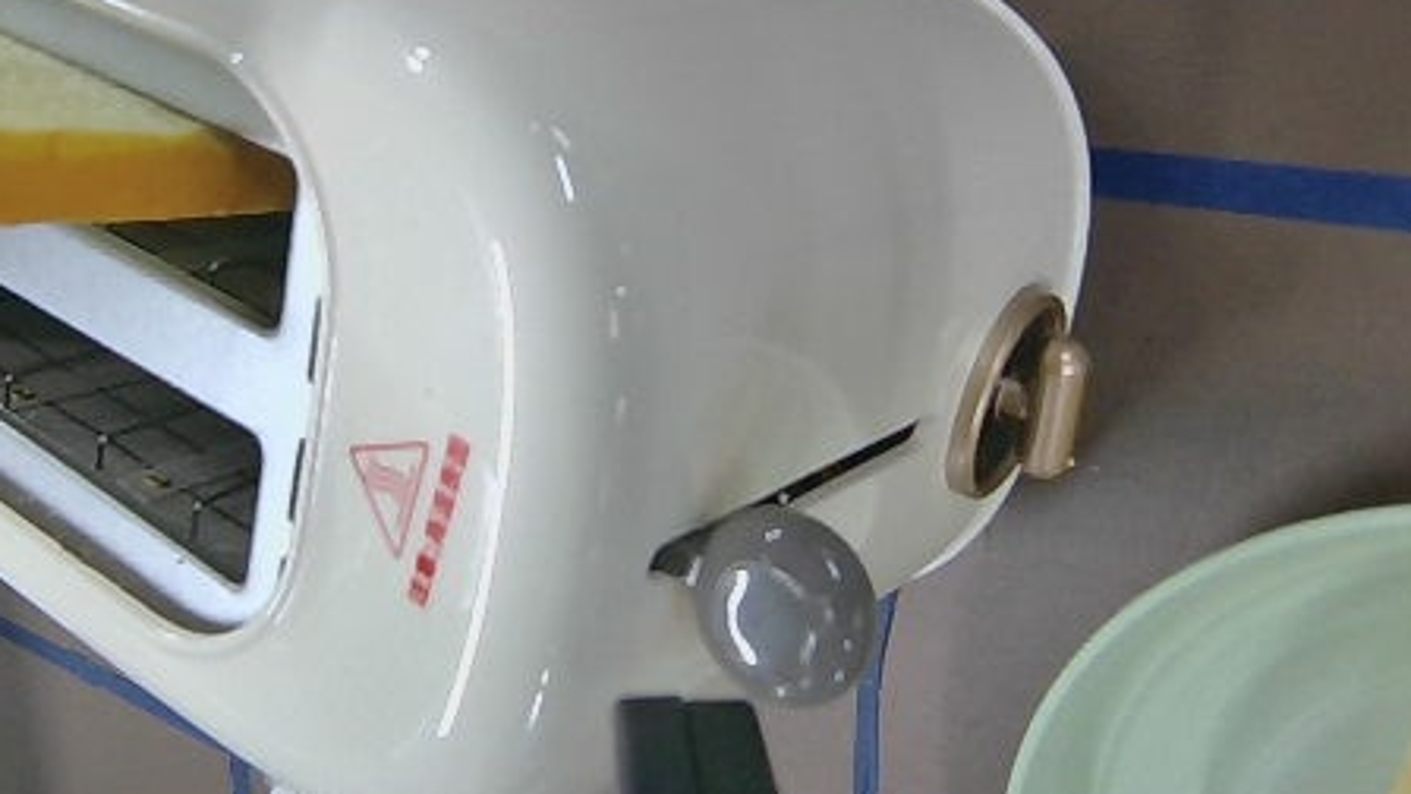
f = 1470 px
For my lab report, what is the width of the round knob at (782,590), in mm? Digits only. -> 22
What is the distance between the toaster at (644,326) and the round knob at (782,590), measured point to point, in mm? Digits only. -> 37
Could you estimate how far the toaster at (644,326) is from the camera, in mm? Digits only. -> 170
